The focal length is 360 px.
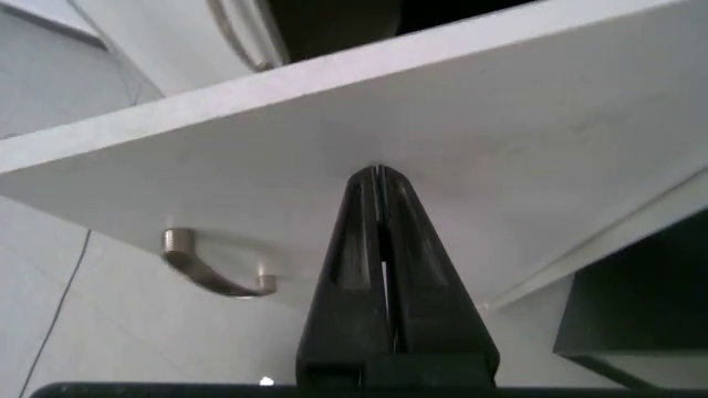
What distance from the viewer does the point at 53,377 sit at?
961mm

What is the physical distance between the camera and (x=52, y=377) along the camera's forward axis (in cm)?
96.2

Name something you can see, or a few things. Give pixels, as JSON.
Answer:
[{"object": "door handle", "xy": [212, 274]}]

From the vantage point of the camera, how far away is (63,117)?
1192 mm
